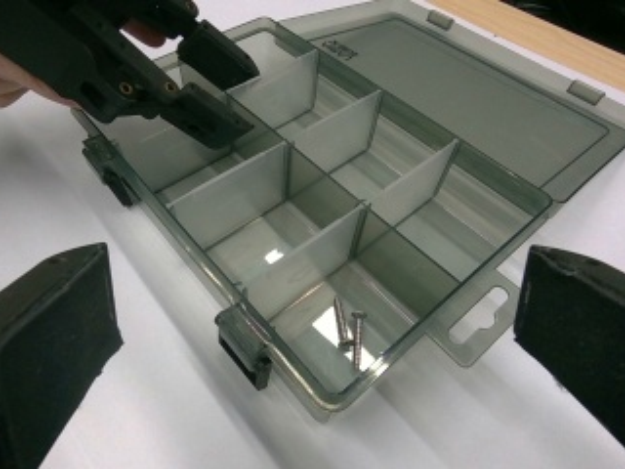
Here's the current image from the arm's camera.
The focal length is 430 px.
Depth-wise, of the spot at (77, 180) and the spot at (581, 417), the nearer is the spot at (581, 417).
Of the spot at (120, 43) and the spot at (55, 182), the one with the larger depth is the spot at (55, 182).
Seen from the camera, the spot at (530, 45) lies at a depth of 38.4 centimetres.
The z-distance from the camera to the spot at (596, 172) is 25.5 centimetres.
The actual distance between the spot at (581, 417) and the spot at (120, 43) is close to 23.3 centimetres.
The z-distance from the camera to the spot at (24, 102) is 26.1 centimetres.
